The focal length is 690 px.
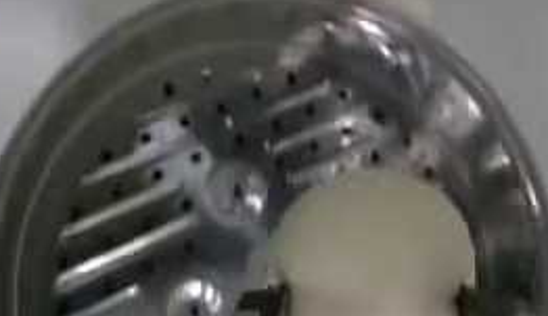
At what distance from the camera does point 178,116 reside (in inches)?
16.79

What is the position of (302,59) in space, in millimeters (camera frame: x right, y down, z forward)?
(19, -64, 445)

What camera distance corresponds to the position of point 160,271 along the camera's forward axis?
40.1 centimetres

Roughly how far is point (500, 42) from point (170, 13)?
1.307 feet

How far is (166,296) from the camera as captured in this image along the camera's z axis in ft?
1.31

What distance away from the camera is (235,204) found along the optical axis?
1.368 ft

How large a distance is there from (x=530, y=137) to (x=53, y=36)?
1.423 ft

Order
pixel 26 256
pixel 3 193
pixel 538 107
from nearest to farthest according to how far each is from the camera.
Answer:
pixel 3 193 < pixel 26 256 < pixel 538 107

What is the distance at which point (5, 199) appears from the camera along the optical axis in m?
0.34

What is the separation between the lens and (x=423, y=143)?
0.44m

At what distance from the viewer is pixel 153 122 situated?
0.42 m

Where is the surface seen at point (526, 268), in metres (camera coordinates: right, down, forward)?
(0.139, 0.061, 0.366)

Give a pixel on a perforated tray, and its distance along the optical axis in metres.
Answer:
(147, 206), 0.409 metres

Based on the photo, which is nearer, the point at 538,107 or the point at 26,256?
the point at 26,256

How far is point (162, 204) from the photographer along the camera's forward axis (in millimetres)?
411

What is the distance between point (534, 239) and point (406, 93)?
0.401ft

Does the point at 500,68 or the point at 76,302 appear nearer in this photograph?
the point at 76,302

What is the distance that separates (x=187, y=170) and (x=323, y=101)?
9.7 centimetres
